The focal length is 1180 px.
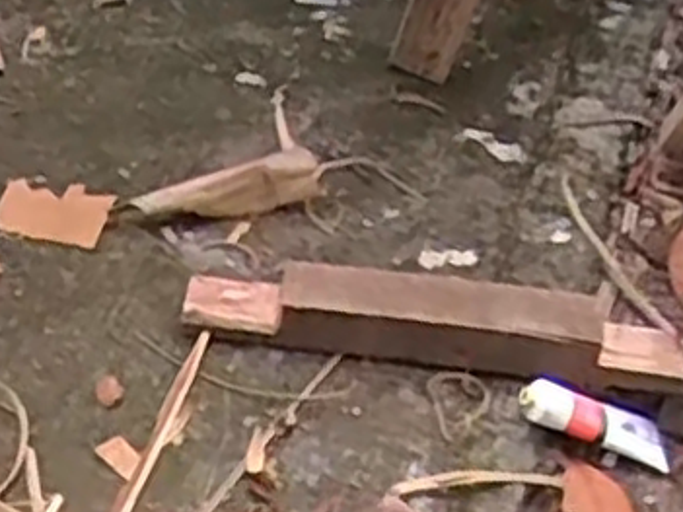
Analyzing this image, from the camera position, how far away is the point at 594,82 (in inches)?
49.94

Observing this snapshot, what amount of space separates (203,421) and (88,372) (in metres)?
0.098

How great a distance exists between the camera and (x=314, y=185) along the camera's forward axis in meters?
1.060

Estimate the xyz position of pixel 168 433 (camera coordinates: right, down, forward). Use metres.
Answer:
(-0.131, 0.134, 0.883)

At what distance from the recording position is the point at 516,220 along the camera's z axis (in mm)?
1110

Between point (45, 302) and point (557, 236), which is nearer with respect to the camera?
point (45, 302)

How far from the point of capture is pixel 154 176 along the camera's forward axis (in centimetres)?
107.7

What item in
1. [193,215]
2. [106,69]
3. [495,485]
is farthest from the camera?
[106,69]

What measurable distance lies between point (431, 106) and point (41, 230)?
42.3 cm

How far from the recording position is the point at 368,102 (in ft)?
3.953

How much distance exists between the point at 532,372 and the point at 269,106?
0.391 meters

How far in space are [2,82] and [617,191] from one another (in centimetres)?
60.9

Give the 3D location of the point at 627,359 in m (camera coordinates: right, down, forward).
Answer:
(0.230, 0.083, 0.968)

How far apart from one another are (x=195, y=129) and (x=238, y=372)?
289 mm

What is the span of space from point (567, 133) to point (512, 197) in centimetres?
11.7

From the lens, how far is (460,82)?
1.240m

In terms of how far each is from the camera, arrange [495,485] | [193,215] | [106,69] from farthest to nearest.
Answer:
1. [106,69]
2. [193,215]
3. [495,485]

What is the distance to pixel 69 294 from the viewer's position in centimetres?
96.4

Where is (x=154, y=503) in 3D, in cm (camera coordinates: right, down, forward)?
(-13.6, 18.0, 85.0)

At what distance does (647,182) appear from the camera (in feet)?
4.004

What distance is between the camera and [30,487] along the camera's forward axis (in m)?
0.832

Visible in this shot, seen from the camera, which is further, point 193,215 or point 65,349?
point 193,215

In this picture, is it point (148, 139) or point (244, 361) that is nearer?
point (244, 361)
